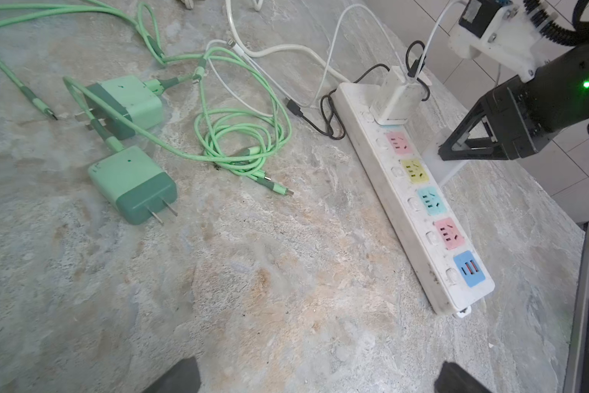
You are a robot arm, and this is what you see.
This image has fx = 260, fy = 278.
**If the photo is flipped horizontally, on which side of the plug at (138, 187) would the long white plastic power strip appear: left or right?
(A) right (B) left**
B

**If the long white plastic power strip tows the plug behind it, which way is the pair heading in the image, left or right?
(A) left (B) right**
B

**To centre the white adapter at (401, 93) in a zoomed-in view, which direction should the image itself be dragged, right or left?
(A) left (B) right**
A

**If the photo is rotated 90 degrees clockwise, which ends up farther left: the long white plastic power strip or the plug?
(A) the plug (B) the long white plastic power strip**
B

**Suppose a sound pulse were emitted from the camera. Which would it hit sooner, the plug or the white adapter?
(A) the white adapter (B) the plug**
B

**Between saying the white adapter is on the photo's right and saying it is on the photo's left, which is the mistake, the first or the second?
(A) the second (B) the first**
A

